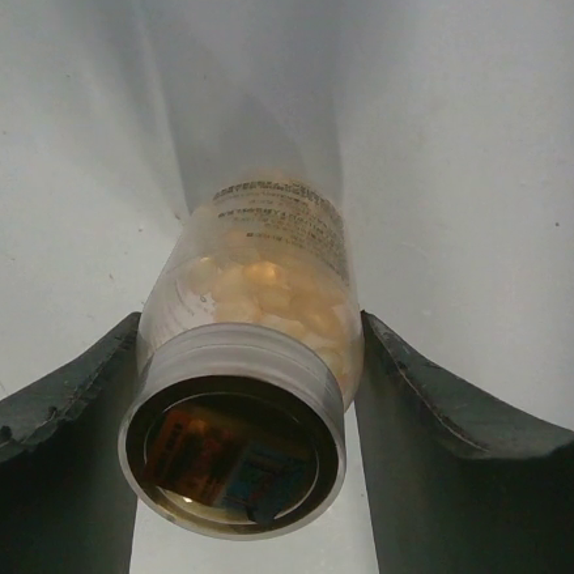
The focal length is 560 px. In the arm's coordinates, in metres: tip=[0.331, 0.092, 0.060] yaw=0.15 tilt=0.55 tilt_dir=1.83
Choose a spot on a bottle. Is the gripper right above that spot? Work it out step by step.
Bottle: pixel (249, 348)
Where the gripper would land: (253, 327)
Offset right in the image ~ 0.001 m
Offset up in the image ~ 0.016 m (measured in the arm's xy plane; from this camera angle, the point appears below the landing spot)
Image right, in the arm's axes = (cos(yaw), sin(yaw)) = (cos(0.15), sin(0.15)) = (0.989, 0.149)
Image up, in the arm's axes = (-sin(yaw), cos(yaw)) = (-0.149, 0.989)
Move = offset right * image right + offset up * image up = 0.001 * (0.989, 0.149) + 0.016 * (-0.149, 0.989) = (-0.001, 0.016) m
Target = tip + move = (0.331, 0.092) + (-0.001, 0.016) = (0.330, 0.108) m
Length of the move = sqrt((-0.001)**2 + 0.016**2) = 0.016 m
Lined up (within 0.02 m)? 0.016 < 0.02, so yes
